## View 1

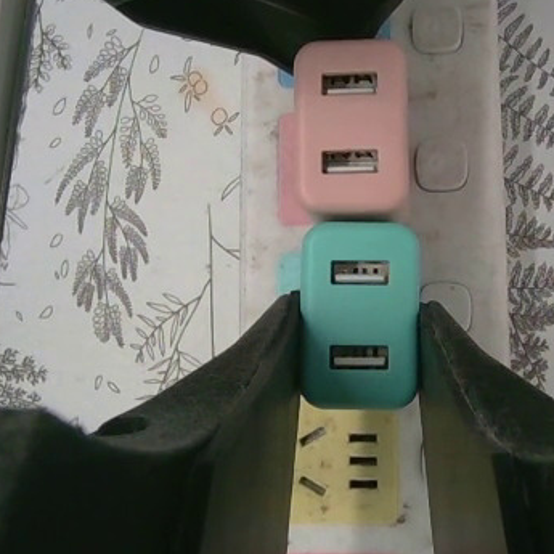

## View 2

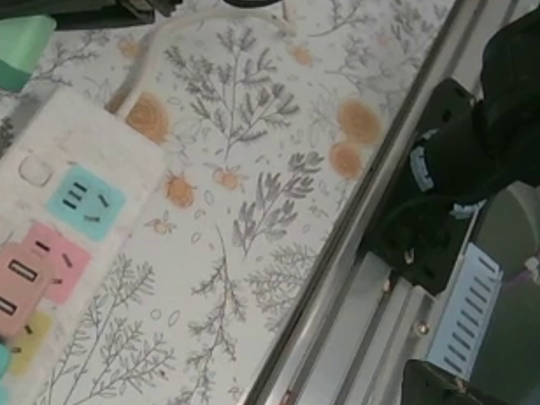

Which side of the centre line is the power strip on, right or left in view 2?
left
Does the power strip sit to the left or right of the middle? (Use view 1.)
right
